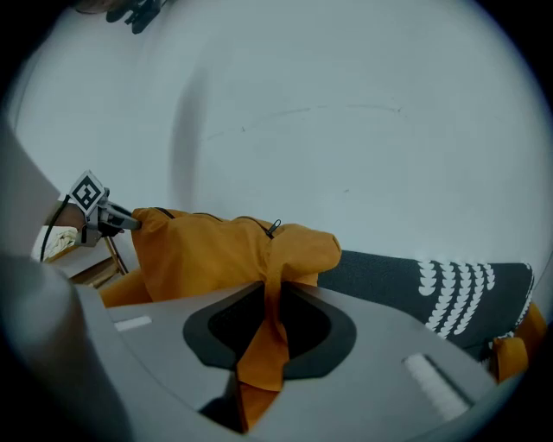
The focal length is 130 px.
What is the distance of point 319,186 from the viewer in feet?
0.815

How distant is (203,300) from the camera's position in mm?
67

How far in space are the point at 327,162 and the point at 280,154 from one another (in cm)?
9.9

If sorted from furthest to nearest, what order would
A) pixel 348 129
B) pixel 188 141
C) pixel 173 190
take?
pixel 173 190, pixel 188 141, pixel 348 129

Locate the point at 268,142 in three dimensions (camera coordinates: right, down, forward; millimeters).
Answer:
(-17, -166, 261)

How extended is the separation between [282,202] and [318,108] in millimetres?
206

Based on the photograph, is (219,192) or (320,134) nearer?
(320,134)

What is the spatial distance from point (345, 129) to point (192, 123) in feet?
1.464

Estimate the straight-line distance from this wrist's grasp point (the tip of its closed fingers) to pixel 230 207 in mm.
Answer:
298

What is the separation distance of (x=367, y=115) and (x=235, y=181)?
1.066 ft

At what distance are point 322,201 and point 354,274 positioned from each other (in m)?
0.157

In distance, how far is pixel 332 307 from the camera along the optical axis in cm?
6.2

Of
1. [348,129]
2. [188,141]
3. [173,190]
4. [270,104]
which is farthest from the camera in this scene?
[173,190]

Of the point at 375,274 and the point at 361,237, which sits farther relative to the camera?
the point at 361,237

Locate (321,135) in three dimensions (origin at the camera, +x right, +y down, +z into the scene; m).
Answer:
(0.086, -0.158, 0.215)

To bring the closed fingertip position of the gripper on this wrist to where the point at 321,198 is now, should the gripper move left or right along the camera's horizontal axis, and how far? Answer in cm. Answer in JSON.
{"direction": "right", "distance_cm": 9.9}

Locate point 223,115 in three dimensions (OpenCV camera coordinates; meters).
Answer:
(-0.139, -0.275, 0.278)

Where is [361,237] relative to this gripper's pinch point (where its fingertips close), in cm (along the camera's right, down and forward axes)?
(18.2, -1.5, 13.4)

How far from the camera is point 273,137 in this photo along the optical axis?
25.3cm

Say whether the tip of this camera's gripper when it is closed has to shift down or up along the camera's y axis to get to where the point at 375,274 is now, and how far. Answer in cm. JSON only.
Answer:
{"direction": "down", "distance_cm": 5.2}

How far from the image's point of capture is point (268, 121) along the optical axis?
244 millimetres

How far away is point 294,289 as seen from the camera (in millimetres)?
89

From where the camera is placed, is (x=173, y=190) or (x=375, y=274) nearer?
(x=375, y=274)

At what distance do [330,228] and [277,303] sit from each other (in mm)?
206

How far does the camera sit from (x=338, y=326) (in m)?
0.046

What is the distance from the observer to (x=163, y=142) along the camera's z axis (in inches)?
16.54

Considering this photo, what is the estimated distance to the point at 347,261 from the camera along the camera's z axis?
236mm
